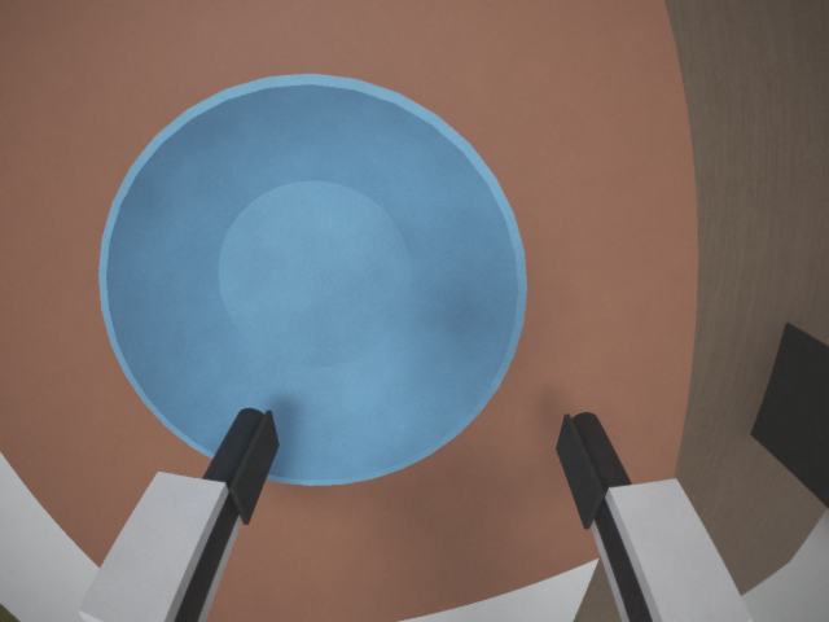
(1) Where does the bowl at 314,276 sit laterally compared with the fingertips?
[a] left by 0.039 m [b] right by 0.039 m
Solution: a
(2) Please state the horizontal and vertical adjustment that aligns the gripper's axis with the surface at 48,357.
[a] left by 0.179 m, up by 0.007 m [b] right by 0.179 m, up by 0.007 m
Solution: a
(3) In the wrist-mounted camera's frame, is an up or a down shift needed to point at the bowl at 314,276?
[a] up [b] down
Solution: a
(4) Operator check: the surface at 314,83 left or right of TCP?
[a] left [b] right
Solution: a
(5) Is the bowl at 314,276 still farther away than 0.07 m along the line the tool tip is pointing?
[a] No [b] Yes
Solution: a
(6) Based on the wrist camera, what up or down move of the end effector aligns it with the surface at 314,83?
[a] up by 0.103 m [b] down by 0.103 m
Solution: a
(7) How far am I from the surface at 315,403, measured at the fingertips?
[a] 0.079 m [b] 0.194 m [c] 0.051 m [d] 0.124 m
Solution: c
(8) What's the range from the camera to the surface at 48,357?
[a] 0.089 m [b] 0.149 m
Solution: b
